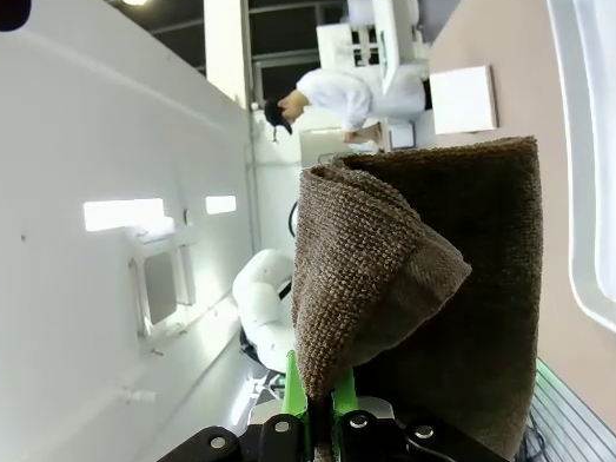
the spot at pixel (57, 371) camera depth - 1.9 m
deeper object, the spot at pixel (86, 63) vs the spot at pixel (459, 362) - The spot at pixel (86, 63)
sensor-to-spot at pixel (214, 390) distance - 3.9 m
